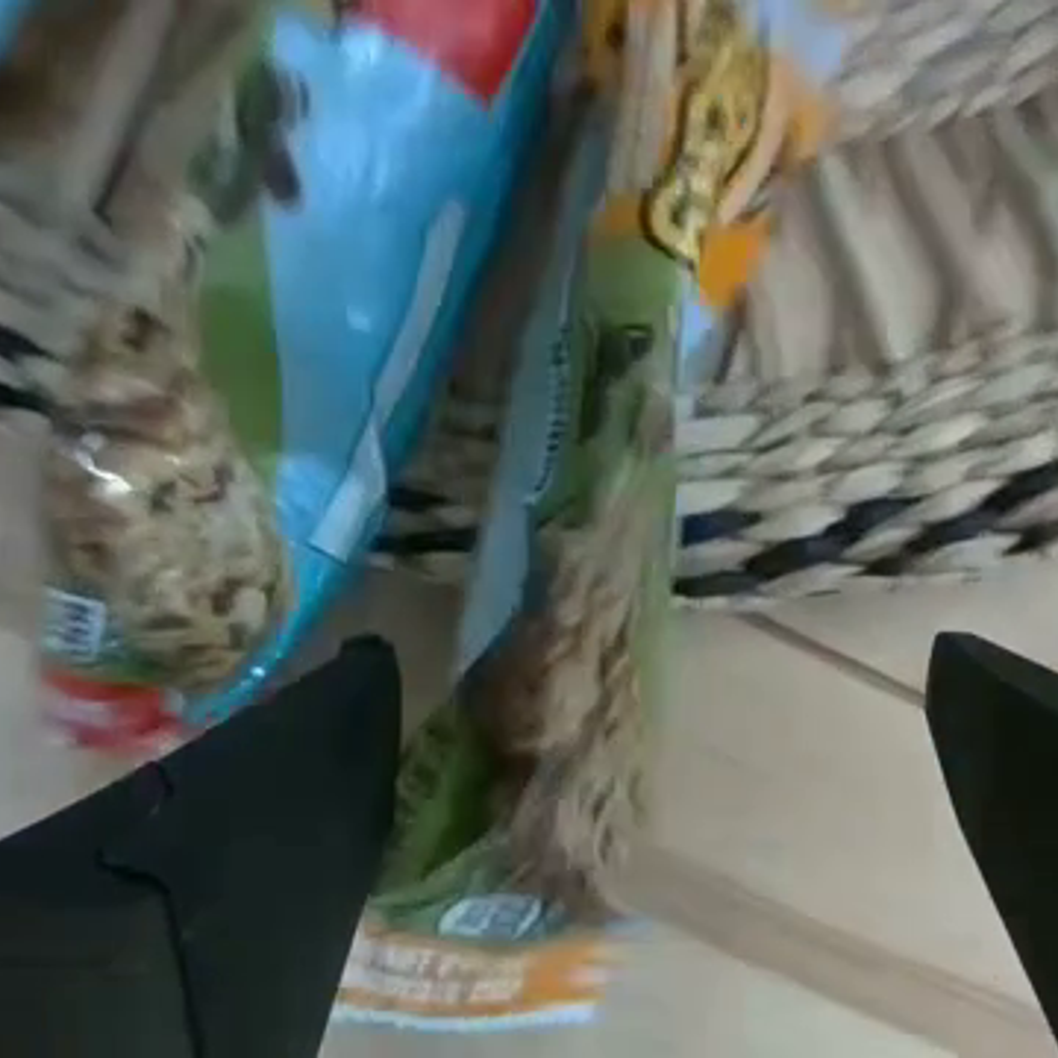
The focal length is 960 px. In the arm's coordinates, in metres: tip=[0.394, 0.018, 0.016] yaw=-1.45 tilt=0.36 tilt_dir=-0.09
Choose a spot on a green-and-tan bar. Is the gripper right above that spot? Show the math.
Green-and-tan bar: at (545, 733)
Going straight down, the gripper lands at: (661, 654)
Offset right in the picture ~ -0.017 m
Offset up in the picture ~ -0.003 m
Picture right, in the arm's axes = (cos(yaw), sin(yaw)) = (cos(-1.45), sin(-1.45)) = (0.121, -0.993)
Picture up, in the arm's axes = (-sin(yaw), cos(yaw)) = (0.993, 0.121)
Move = offset right * picture right + offset up * picture up = -0.017 * (0.121, -0.993) + (-0.003) * (0.993, 0.121) = (-0.005, 0.017) m
Target = tip + move = (0.394, 0.018) + (-0.005, 0.017) = (0.389, 0.035) m
Distance to move = sqrt((-0.005)**2 + 0.017**2) = 0.018 m
Lined up (within 0.02 m)? 0.018 < 0.02, so yes
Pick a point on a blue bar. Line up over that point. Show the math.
Blue bar: at (254, 351)
Going straight down, the gripper lands at: (661, 654)
Offset right in the picture ~ -0.049 m
Offset up in the picture ~ 0.036 m
Picture right, in the arm's axes = (cos(yaw), sin(yaw)) = (cos(-1.45), sin(-1.45)) = (0.121, -0.993)
Picture up, in the arm's axes = (-sin(yaw), cos(yaw)) = (0.993, 0.121)
Move = offset right * picture right + offset up * picture up = -0.049 * (0.121, -0.993) + 0.036 * (0.993, 0.121) = (0.030, 0.053) m
Target = tip + move = (0.394, 0.018) + (0.030, 0.053) = (0.424, 0.071) m
Distance to move = sqrt(0.030**2 + 0.053**2) = 0.061 m
Lined up to begin with (within 0.02 m)? 0.061 >= 0.02, so no
